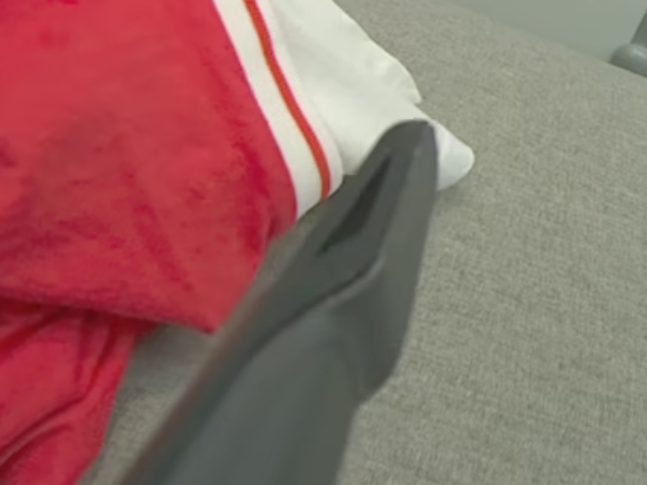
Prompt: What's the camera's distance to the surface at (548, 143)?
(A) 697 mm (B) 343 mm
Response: (B) 343 mm

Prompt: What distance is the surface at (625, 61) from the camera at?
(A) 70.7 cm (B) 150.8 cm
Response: (A) 70.7 cm

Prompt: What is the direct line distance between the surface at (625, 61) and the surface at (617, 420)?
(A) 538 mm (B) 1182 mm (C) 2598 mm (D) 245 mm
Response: (A) 538 mm

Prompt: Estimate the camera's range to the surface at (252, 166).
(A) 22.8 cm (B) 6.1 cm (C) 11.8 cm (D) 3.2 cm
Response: (A) 22.8 cm

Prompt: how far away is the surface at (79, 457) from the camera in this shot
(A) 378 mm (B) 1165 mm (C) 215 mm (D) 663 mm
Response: (C) 215 mm

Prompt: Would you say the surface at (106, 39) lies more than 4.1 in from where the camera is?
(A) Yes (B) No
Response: (A) Yes

